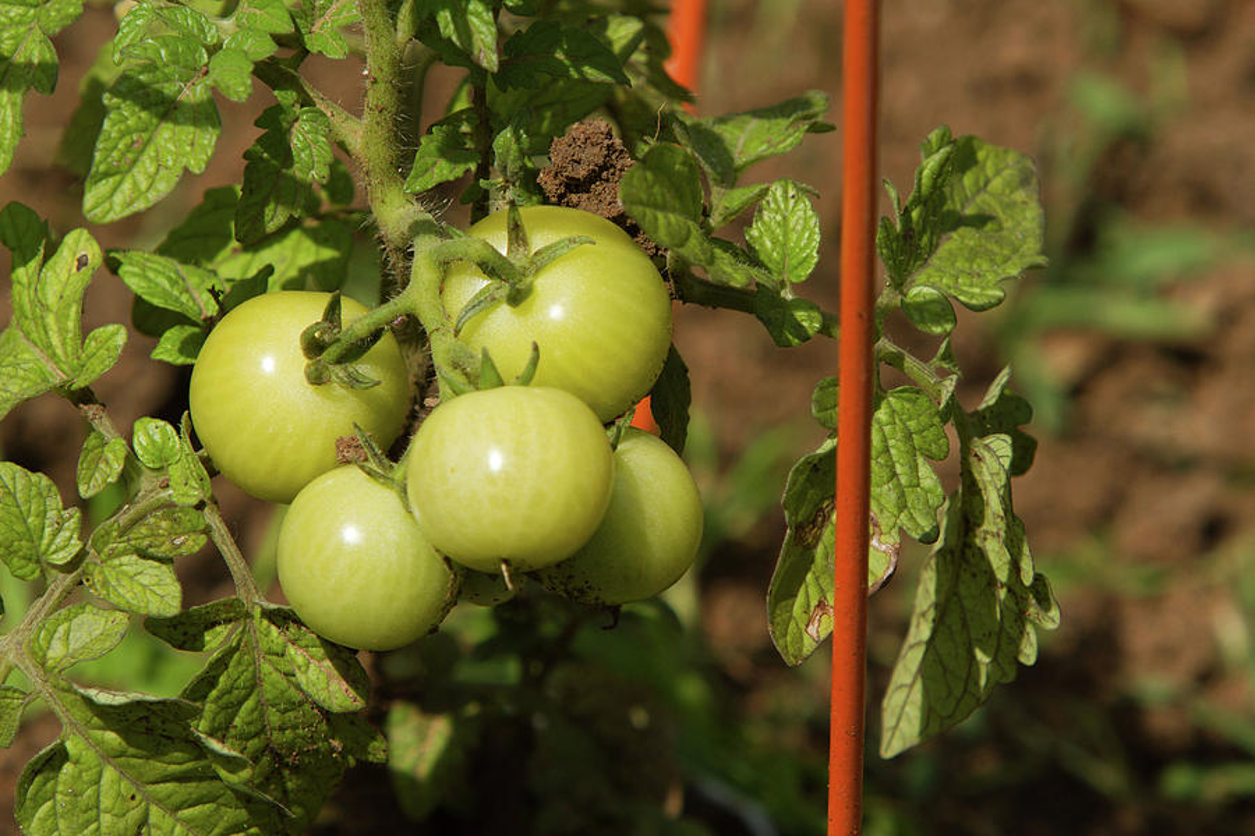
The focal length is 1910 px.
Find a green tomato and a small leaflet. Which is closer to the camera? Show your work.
Green tomato: pixel (573, 310), depth ≈ 47.1 cm
Small leaflet: pixel (785, 233), depth ≈ 52.0 cm
Comparison: 47.1 < 52.0
Answer: green tomato
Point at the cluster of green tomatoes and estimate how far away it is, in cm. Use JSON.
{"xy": [466, 445], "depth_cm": 44.4}
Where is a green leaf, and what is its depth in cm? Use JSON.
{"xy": [967, 606], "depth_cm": 54.6}
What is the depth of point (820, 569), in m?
0.526
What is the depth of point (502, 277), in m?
0.470
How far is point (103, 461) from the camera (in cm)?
52.4
